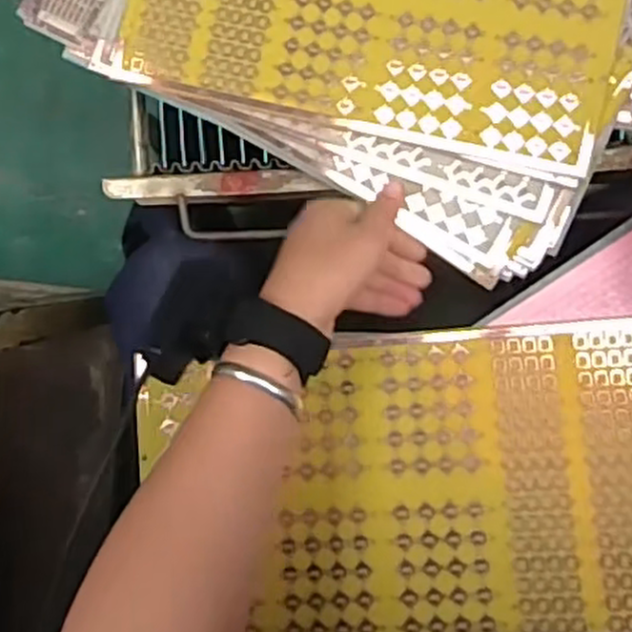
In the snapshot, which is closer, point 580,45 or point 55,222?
point 580,45

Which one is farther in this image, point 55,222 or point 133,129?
point 55,222

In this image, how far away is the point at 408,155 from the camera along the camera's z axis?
490 mm

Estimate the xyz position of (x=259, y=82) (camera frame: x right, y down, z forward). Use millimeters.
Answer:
(-38, -156, 488)

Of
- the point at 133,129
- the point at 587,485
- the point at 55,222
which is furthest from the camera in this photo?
the point at 55,222

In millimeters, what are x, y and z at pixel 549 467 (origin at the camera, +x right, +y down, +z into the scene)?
(138, 88, 474)

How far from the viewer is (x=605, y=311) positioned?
0.473 meters

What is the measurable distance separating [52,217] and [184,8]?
1.920ft

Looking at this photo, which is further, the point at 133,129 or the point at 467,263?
the point at 133,129

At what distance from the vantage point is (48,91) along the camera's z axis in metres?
0.951

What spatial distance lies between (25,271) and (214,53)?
2.061ft

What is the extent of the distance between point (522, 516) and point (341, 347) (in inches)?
5.69

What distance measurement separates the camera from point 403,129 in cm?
48.8

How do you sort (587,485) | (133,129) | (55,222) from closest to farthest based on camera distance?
1. (587,485)
2. (133,129)
3. (55,222)

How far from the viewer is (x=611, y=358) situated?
1.547 feet

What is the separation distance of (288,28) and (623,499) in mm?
358

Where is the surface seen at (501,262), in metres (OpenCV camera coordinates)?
(0.119, -0.036, 0.497)

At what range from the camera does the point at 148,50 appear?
484 mm

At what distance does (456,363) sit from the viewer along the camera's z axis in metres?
0.477

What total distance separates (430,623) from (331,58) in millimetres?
354

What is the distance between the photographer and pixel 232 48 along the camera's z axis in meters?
0.487

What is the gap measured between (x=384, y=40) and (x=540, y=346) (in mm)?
219

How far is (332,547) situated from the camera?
47.9 cm
